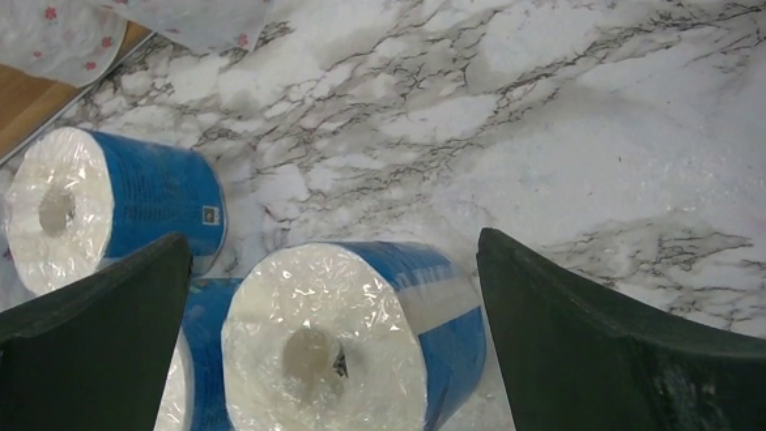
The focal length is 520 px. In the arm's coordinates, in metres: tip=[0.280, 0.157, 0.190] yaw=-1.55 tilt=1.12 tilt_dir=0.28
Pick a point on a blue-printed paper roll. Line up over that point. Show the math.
Blue-printed paper roll: pixel (92, 196)
Where the gripper would land: (480, 256)
Offset right in the image ≈ -0.205 m
Offset up in the image ≈ 0.038 m
Image right, in the arm's axes = (cos(yaw), sin(yaw)) = (cos(-1.55), sin(-1.55)) = (0.021, -1.000)
Image up, in the arm's axes = (-sin(yaw), cos(yaw)) = (1.000, 0.021)
Move = offset right * image right + offset up * image up = -0.205 * (0.021, -1.000) + 0.038 * (1.000, 0.021) = (0.034, 0.206) m
Target = tip + move = (0.280, 0.157) + (0.034, 0.206) = (0.314, 0.363) m
Length of the move = sqrt(0.034^2 + 0.206^2) = 0.209 m
Lined up already (within 0.02 m)? 0.209 >= 0.02, so no
